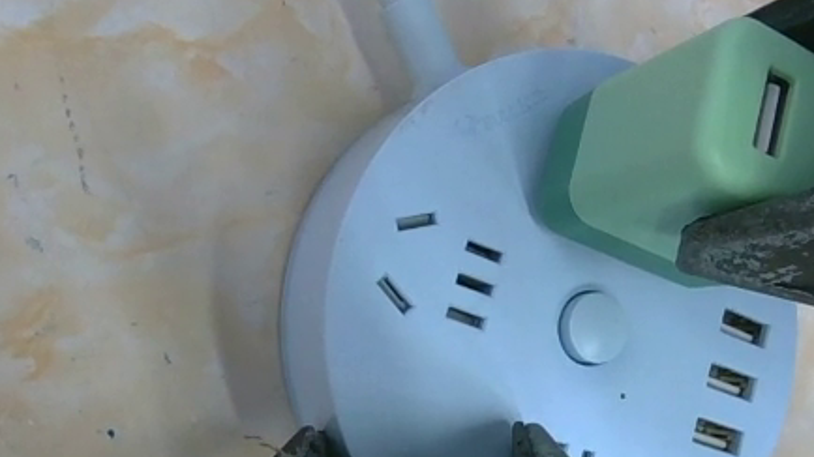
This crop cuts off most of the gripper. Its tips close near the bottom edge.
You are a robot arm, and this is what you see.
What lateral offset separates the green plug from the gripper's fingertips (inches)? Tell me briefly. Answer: It comes to 1.7 inches right.
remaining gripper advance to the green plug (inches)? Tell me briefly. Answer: Estimated 0.5 inches.
